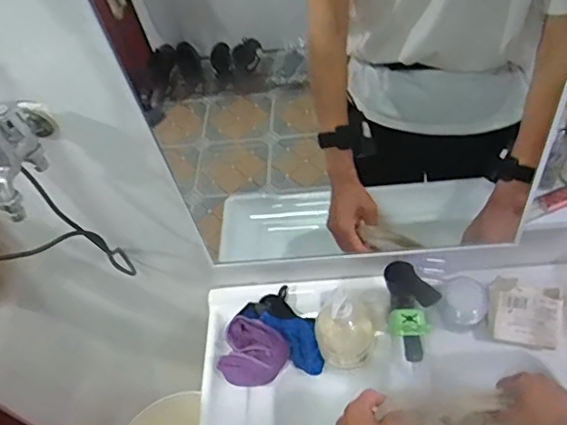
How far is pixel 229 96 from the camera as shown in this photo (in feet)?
8.470

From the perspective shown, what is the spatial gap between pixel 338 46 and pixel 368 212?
0.842 feet

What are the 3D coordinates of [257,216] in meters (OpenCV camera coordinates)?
(-0.046, 0.007, 0.944)

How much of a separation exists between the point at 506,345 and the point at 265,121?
189.0 centimetres

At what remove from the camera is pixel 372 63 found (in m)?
0.867

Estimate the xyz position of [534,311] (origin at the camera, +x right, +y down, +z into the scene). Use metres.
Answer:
(0.354, 0.139, 0.722)

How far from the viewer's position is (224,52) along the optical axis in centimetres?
277.8

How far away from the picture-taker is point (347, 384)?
2.739 ft

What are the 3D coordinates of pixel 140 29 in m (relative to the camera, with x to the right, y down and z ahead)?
(-0.609, -0.781, 2.254)

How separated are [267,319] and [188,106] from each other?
174.1 centimetres

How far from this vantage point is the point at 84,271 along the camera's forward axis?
2.672 ft

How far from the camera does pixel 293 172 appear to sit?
7.117 ft

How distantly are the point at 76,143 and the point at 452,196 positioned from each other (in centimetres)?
61.0

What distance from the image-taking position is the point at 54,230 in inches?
29.78

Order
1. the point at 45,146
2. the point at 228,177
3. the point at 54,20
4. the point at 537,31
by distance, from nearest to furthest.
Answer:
the point at 54,20
the point at 45,146
the point at 537,31
the point at 228,177

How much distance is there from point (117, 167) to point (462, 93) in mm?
537

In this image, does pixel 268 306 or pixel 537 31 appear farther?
pixel 268 306

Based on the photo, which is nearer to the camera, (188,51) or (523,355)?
(523,355)

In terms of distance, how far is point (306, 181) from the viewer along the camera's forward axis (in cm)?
215.3

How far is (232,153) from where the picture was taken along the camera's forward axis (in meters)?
2.238

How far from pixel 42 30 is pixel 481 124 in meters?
0.644

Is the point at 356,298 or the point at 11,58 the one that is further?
the point at 356,298

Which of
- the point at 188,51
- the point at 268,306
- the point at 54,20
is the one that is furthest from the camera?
the point at 188,51
